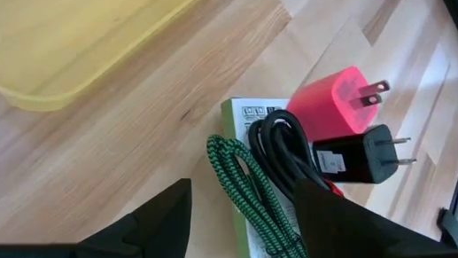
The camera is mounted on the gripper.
Question: Is the claim 'the black plug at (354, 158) is not on the right side of the photo' correct? Format: JSON
Answer: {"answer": "no"}

Question: After a top-bottom mirror of this image, would the part of the yellow plastic bin at (39, 33) sit in the right or left half? Format: JSON
Answer: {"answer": "left"}

